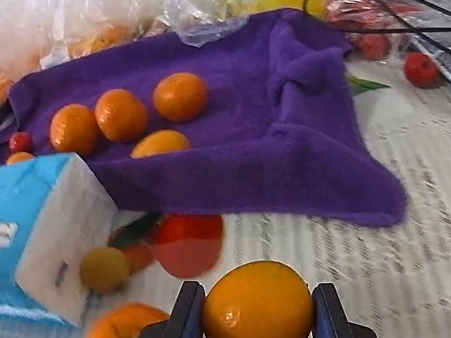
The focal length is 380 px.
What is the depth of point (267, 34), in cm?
33.7
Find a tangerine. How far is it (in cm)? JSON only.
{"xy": [121, 114], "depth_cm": 26.4}
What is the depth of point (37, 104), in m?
0.386
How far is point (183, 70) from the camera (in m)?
0.358
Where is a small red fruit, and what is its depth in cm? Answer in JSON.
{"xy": [421, 70], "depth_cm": 25.9}
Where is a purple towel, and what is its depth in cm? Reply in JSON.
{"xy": [276, 137], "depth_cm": 19.3}
